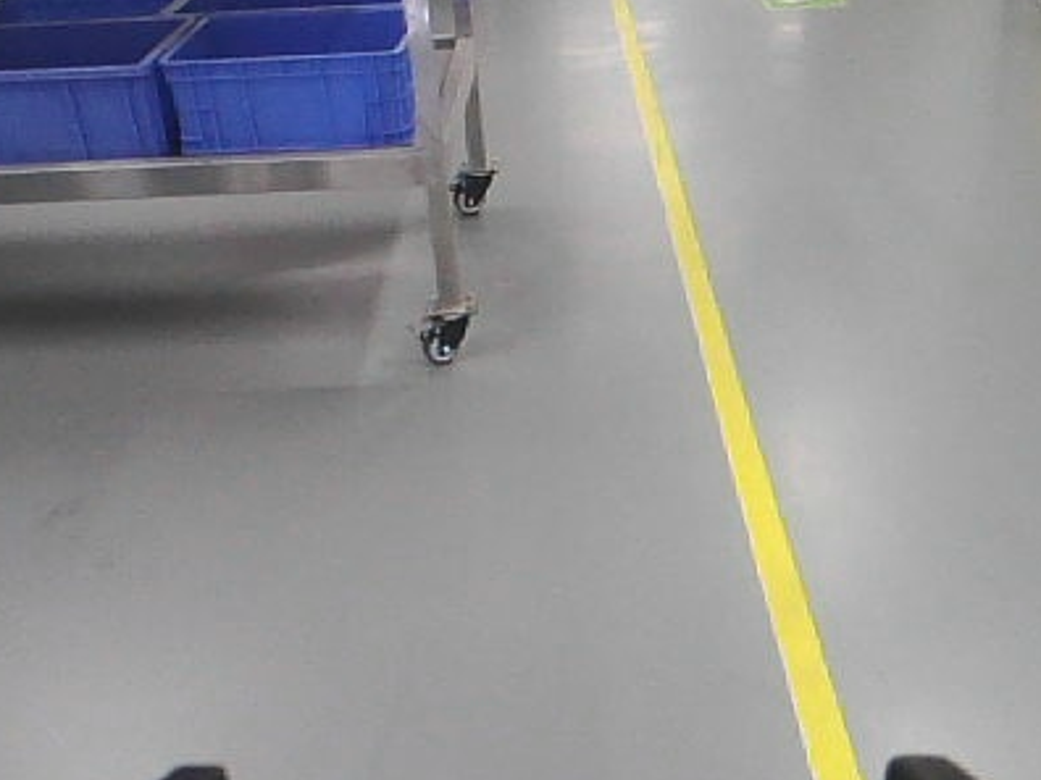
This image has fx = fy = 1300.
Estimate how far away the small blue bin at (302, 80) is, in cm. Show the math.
True size ~ 40.5 cm
Endpoints: (172, 87), (411, 75)
Size in the image = sqrt((411 - 172)**2 + (87 - 75)**2) = 239 px
Distance = focal length * true size / size in the image = 1300 * 40.5 / 239 = 220.3 cm
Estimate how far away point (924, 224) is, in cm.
279.1
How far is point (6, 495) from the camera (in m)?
2.089
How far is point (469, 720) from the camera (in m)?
1.590
